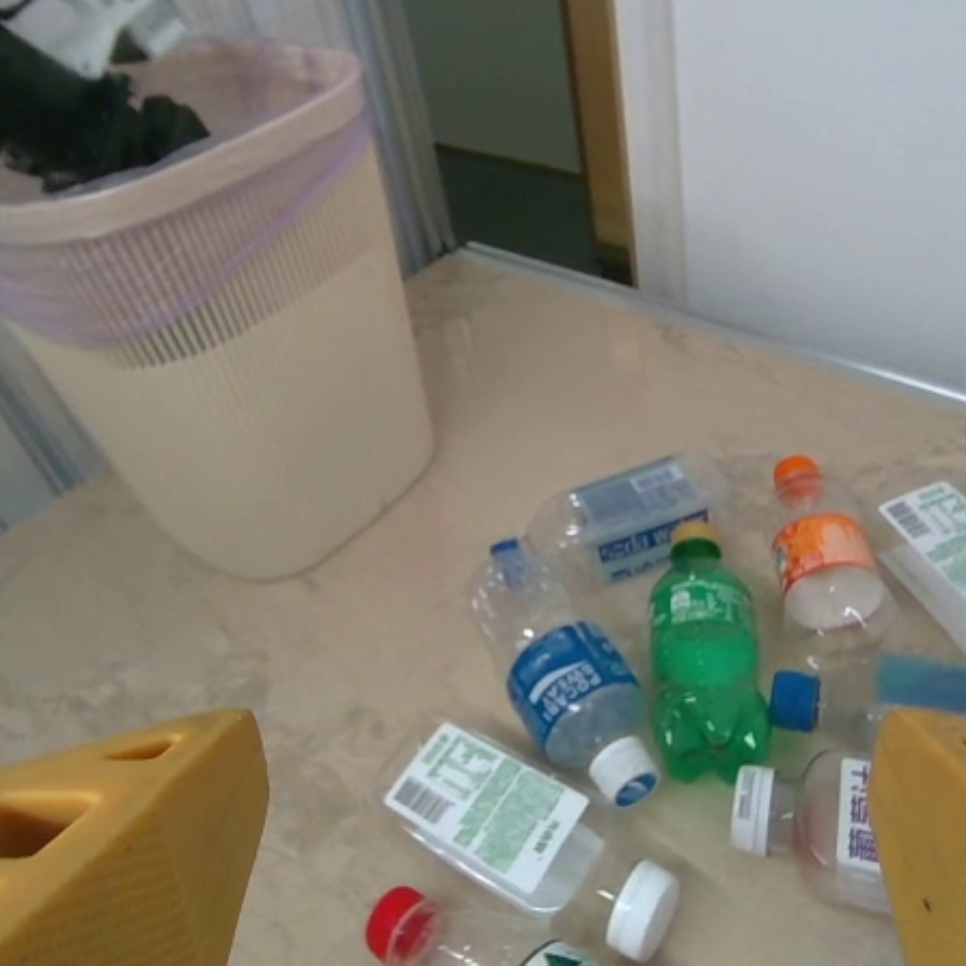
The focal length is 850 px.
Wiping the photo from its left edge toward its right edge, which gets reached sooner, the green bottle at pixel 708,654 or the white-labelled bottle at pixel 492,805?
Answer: the white-labelled bottle
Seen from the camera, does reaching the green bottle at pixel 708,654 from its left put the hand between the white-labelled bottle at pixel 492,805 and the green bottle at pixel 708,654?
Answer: yes
